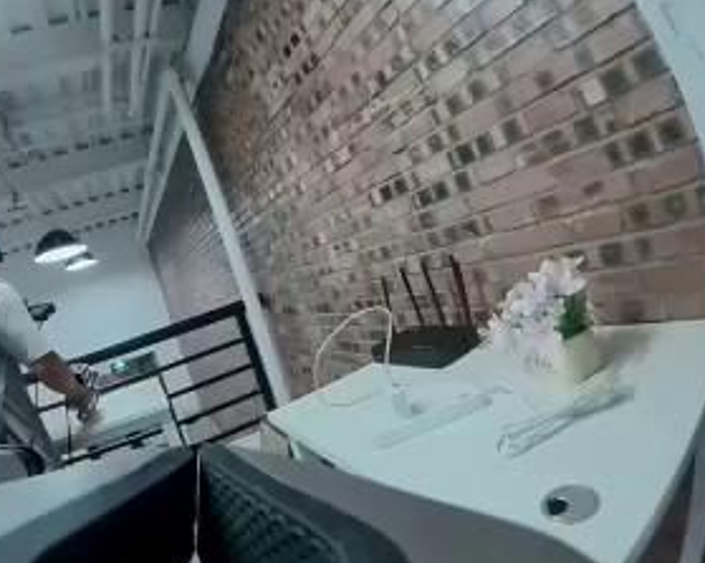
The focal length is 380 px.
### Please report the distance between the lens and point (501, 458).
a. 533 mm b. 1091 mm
a.

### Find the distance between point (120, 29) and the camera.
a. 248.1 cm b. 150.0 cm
b.

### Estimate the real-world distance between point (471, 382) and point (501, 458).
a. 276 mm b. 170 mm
a.

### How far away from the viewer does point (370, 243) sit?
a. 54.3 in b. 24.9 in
a.

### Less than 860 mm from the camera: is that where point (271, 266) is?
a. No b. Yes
a.

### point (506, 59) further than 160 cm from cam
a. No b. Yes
a.

